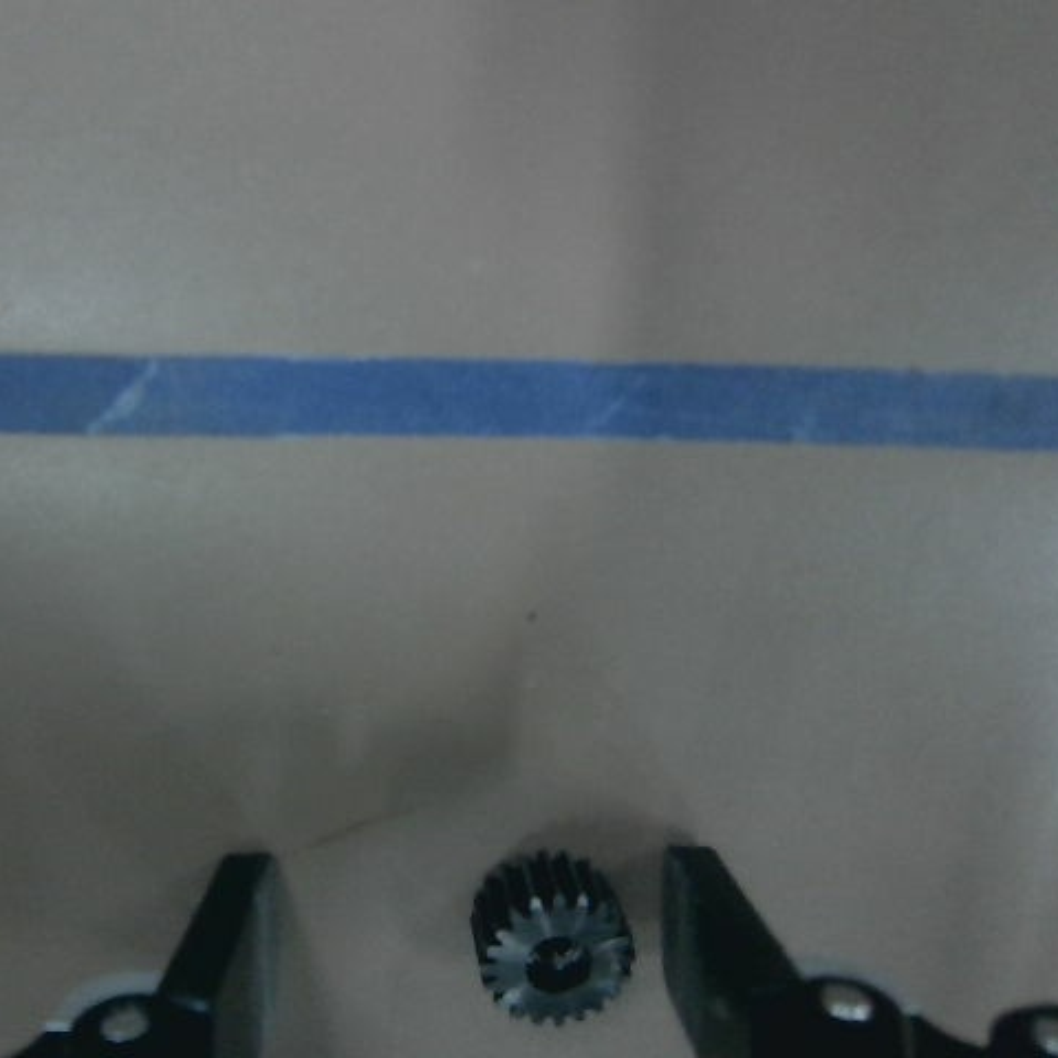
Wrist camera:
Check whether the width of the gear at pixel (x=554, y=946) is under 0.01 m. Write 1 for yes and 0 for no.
0
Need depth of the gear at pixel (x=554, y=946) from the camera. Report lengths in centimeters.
14.5
